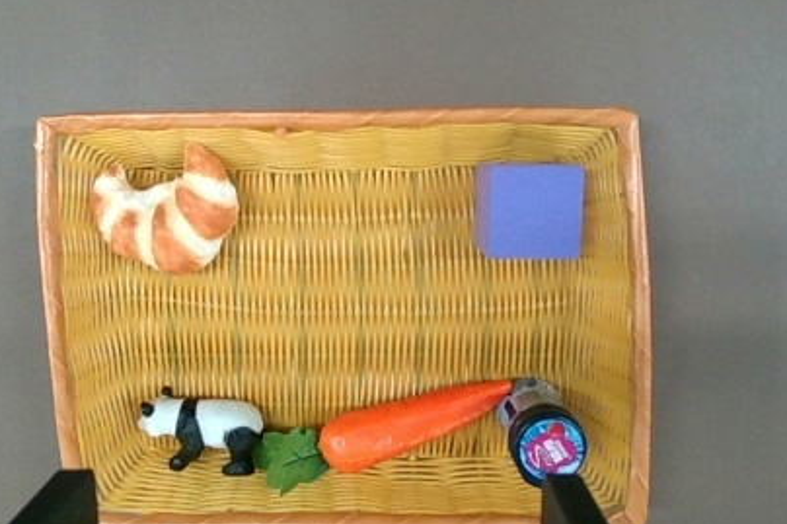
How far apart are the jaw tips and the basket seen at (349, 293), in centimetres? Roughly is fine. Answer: 39 cm
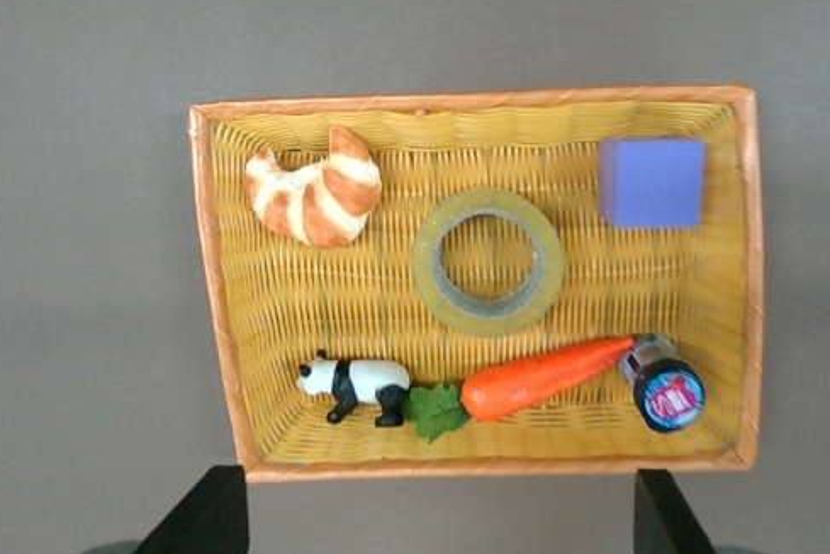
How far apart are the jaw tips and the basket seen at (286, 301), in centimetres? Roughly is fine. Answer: 40 cm
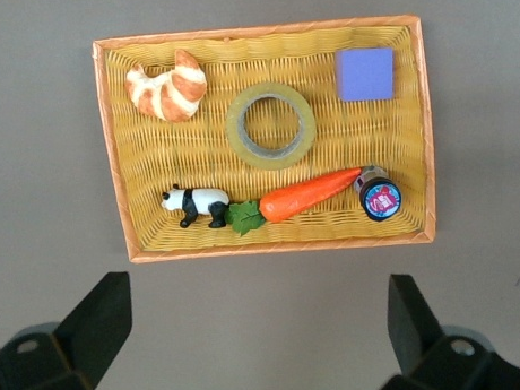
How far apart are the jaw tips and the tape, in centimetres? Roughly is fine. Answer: 39 cm
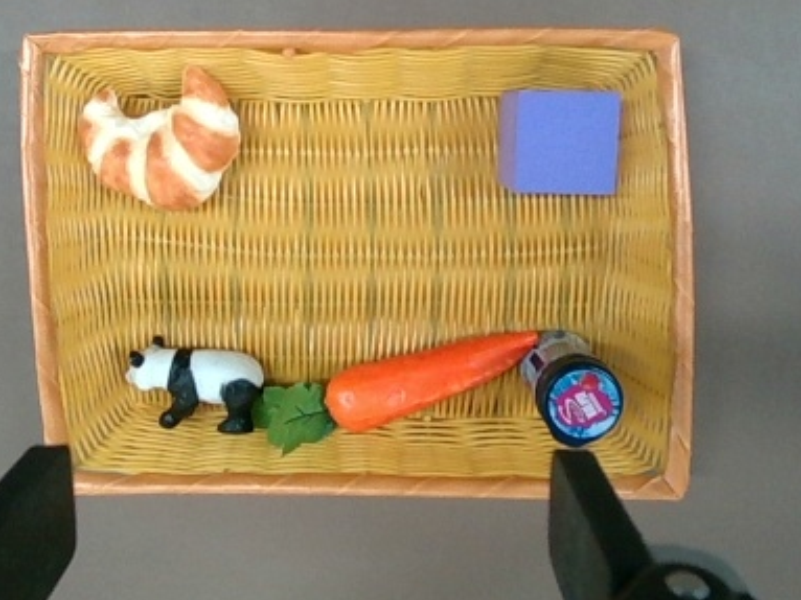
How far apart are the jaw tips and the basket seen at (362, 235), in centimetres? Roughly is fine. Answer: 38 cm
